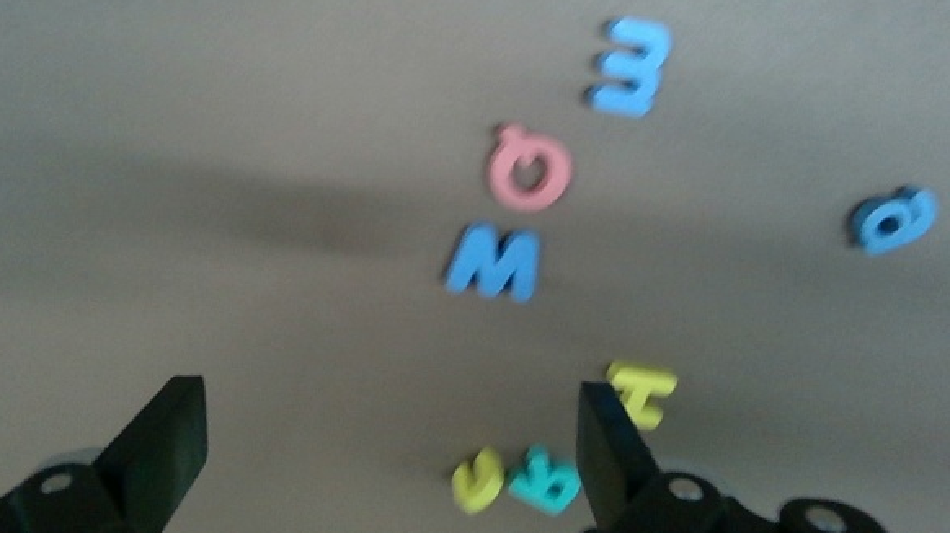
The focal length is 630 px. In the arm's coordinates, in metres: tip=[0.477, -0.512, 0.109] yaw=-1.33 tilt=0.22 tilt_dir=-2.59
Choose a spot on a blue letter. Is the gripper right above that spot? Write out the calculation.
Blue letter: pixel (480, 259)
Spot straight below the gripper: (389, 238)
Gap right in the image ~ 0.040 m
Gap up in the image ~ -0.011 m
Image right, in the arm's axes = (cos(yaw), sin(yaw)) = (cos(-1.33), sin(-1.33)) = (0.238, -0.971)
Image up, in the arm's axes = (-sin(yaw), cos(yaw)) = (0.971, 0.238)
Move = gap right * image right + gap up * image up = 0.040 * (0.238, -0.971) + (-0.011) * (0.971, 0.238) = (-0.001, -0.041) m
Target = tip + move = (0.477, -0.512) + (-0.001, -0.041) = (0.476, -0.553) m
Distance to move = sqrt((-0.001)**2 + (-0.041)**2) = 0.041 m
Lined up (within 0.02 m)? 0.041 >= 0.02, so no
